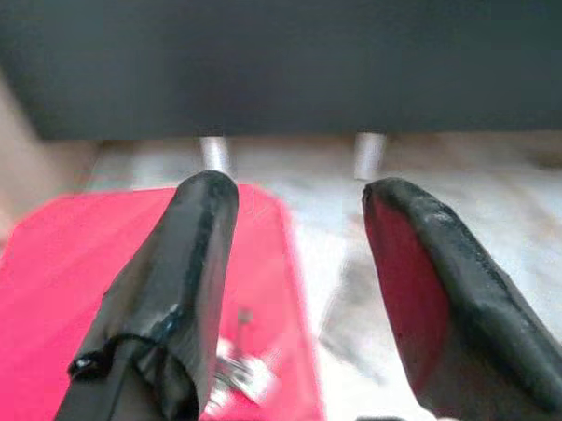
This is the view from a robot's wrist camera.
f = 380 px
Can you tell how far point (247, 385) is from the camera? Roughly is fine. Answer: About 254 mm
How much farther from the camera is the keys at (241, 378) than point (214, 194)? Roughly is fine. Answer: About 176 mm
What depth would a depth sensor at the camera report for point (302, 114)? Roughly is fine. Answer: About 827 mm
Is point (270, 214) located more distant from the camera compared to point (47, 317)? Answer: Yes
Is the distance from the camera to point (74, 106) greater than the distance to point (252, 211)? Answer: Yes
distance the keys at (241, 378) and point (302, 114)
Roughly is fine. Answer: About 661 mm
